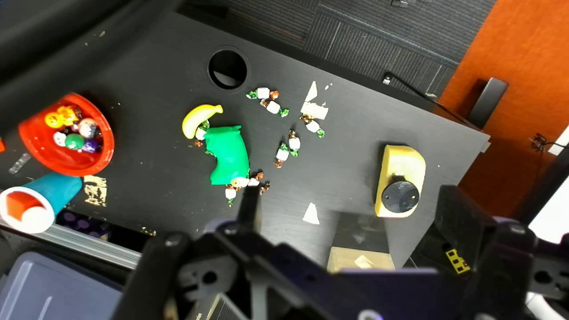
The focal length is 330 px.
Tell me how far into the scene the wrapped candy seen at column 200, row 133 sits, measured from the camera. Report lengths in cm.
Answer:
roughly 65.3 centimetres
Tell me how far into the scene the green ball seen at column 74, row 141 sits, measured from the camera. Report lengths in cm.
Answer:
roughly 61.6 centimetres
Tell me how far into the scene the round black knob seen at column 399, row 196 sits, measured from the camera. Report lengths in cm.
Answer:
roughly 62.2 centimetres
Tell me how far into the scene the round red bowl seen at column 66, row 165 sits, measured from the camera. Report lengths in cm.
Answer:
roughly 65.4 centimetres
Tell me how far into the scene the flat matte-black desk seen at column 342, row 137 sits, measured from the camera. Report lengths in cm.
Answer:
roughly 66.4 centimetres
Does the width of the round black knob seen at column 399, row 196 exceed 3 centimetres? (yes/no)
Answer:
yes
